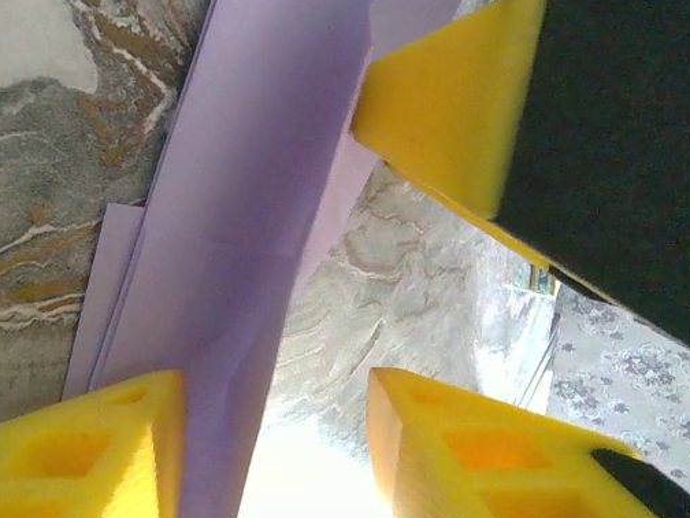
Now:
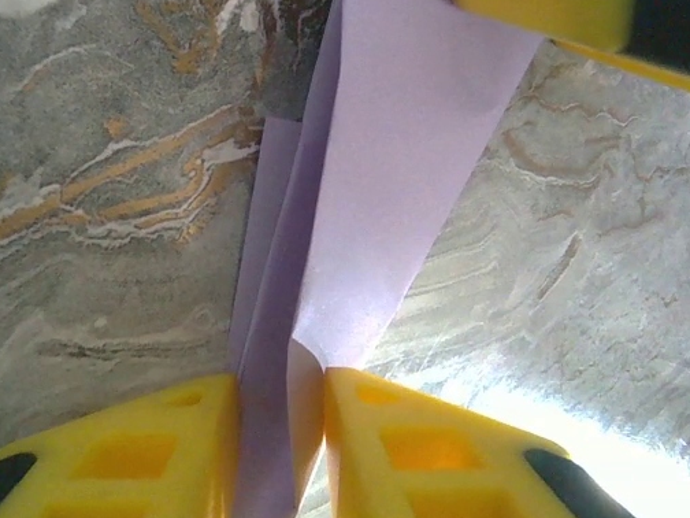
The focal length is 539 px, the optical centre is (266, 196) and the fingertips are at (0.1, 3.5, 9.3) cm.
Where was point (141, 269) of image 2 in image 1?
[37, 352]
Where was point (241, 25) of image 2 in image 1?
[165, 127]
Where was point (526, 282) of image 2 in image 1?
[343, 361]
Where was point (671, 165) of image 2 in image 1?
[447, 265]
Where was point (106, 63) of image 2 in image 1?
[42, 150]
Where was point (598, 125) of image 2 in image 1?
[407, 232]
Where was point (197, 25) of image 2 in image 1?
[129, 123]
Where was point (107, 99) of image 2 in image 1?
[37, 184]
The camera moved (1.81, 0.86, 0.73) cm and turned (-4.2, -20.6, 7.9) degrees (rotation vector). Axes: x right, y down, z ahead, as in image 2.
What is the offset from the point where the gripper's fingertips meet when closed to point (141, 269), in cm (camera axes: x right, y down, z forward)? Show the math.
Same point in image 1: (37, 352)
Lens distortion: small
With the camera's turn undone = (37, 352) rotated by (4.2, 20.6, -7.9) degrees = (263, 315)
Parallax in x = 263 − 141 = 122 px
Pixels from centre = 263 − 266 = -3 px
Depth = (focal length × move right − pixels from centre × move ahead) ÷ parallax = (539 × 1.81 − (-3) × 0.73) ÷ 122 = (975.59 − (-2.19)) ÷ 122 = 977.78 ÷ 122 = 8.0 cm
Right of the camera = (x − centre x) × depth ÷ focal length = (141 − 266) × 8.0 ÷ 539 = -1.9 cm
Down from the camera = (y − centre y) × depth ÷ focal length = (269 − 196) × 8.0 ÷ 539 = 1.1 cm
Offset = (right, down, depth) − fingertips = (-1.9, 1.1, 8.0) − (0.1, 3.5, 9.3) = (-2.0, -2.4, -1.3) cm
Between the fingers? no
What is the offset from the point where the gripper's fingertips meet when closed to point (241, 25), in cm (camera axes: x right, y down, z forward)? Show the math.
Same point in image 1: (165, 127)
Lens distortion: small
With the camera's turn undone = (165, 127) rotated by (4.2, 20.6, -7.9) degrees = (349, 88)
Parallax in x = 349 − 241 = 108 px
Pixels from centre = 349 − 266 = 83 px
Depth = (focal length × move right − pixels from centre × move ahead) ÷ parallax = (539 × 1.81 − 83 × 0.73) ÷ 108 = (975.59 − 60.59) ÷ 108 = 915 ÷ 108 = 8.5 cm
Right of the camera = (x − centre x) × depth ÷ focal length = (241 − 266) × 8.5 ÷ 539 = -0.4 cm
Down from the camera = (y − centre y) × depth ÷ focal length = (25 − 196) × 8.5 ÷ 539 = -2.7 cm
Offset = (right, down, depth) − fingertips = (-0.4, -2.7, 8.5) − (0.1, 3.5, 9.3) = (-0.5, -6.2, -0.8) cm
Between the fingers? no
